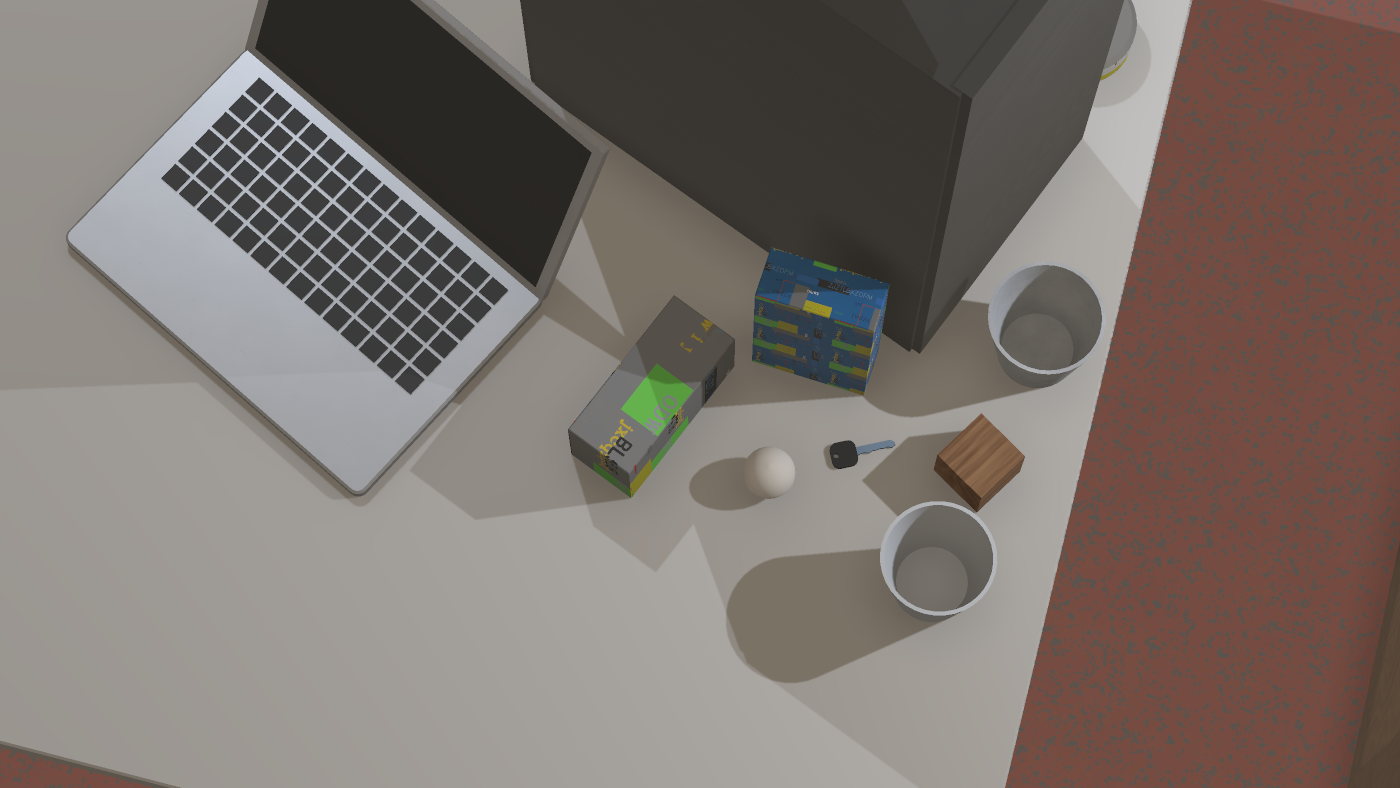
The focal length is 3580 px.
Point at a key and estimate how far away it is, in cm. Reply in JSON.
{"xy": [852, 452], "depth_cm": 273.1}
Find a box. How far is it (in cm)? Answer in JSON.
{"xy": [818, 320], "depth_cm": 259.5}
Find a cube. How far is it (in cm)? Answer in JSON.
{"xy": [979, 462], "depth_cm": 268.4}
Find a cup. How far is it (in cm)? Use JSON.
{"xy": [938, 560], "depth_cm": 270.8}
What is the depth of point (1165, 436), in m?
3.375
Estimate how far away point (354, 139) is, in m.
2.788
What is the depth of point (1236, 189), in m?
3.440
